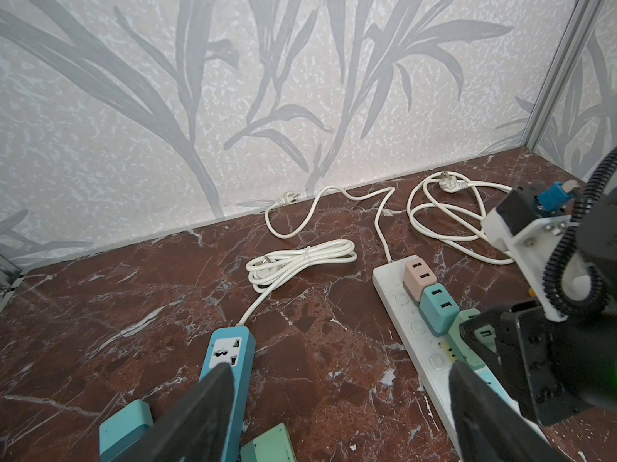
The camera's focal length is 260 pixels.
[request] How far into the scene is the blue power strip seen at (228, 351), counting from the camera?
[reply] 12.7 inches
[request] For alignment with the blue power strip seen at (228, 351), what lateral step should the arm take?
[reply] 5.4 inches left
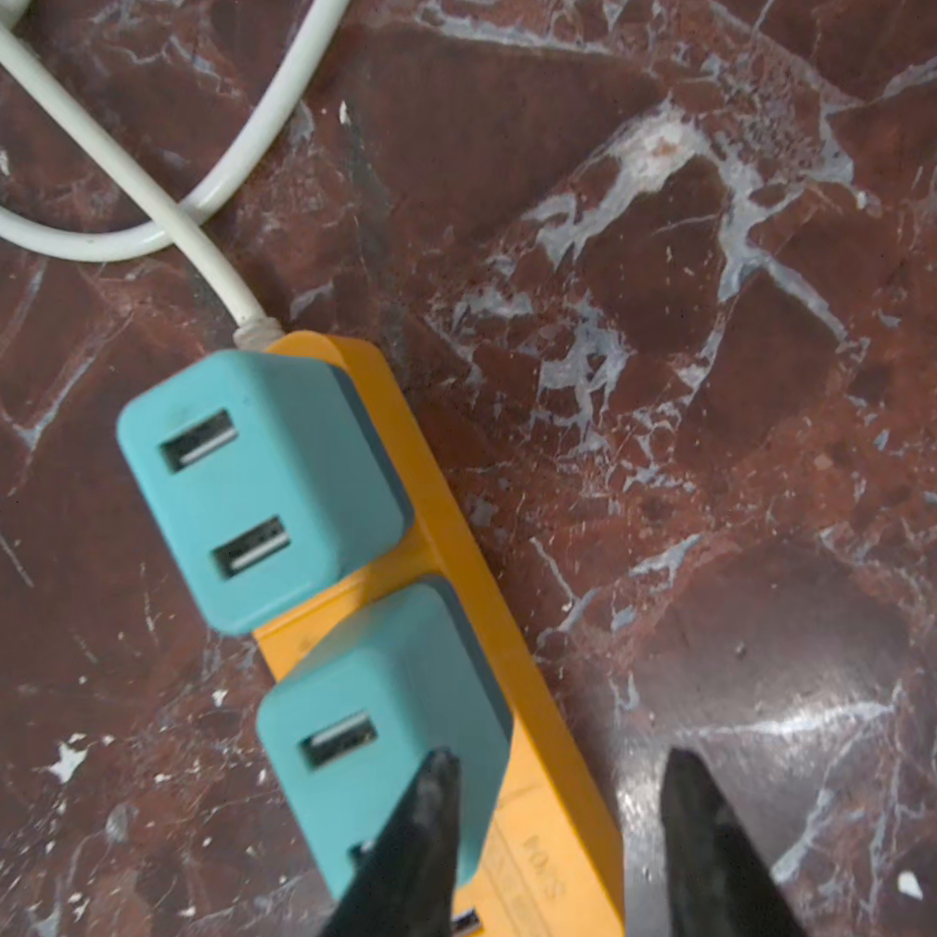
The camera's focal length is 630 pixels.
[request] How far into the scene is the orange power strip seen at (554, 823), counting from the camera?
[reply] 5.8 inches
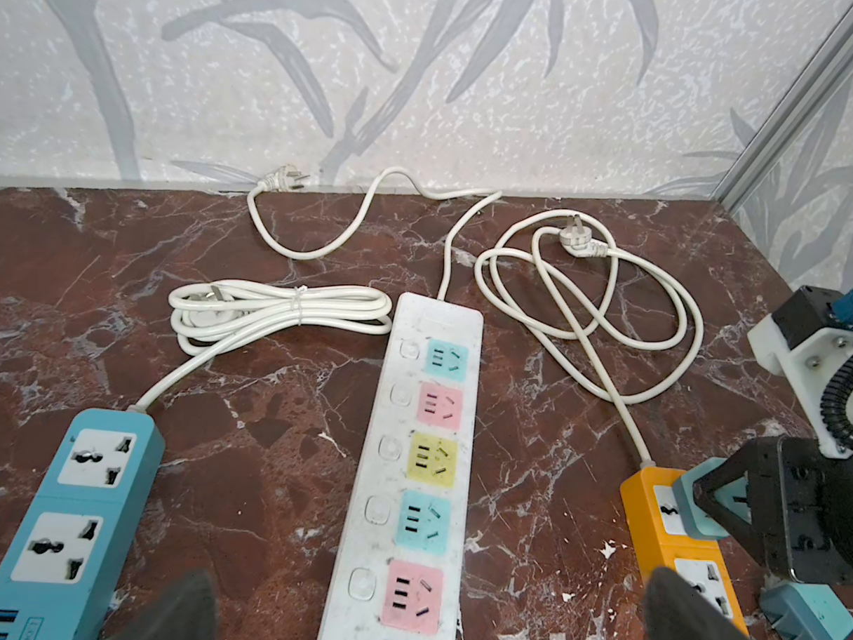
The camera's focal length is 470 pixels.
[request] How far into the scene is the white power strip seen at (414, 492), counting from the camera?
[reply] 12.8 inches
